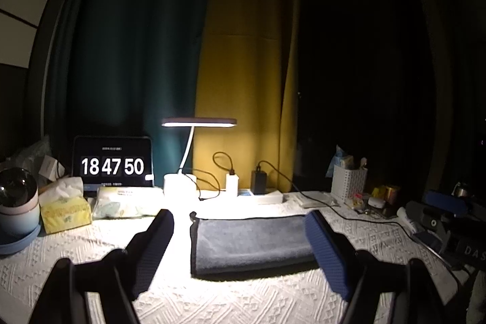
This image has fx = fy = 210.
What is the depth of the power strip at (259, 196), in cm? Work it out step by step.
Actual size ≈ 14.3 cm
Edges: (237, 196), (283, 197)
Apparent size = √((283 − 237)² + (197 − 196)²) = 46 px
Distance from the camera = focal length × actual size / apparent size = 210 × 14.3 / 46 = 65.3 cm
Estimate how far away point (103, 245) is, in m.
0.309
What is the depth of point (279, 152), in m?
0.652
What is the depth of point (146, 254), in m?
0.073
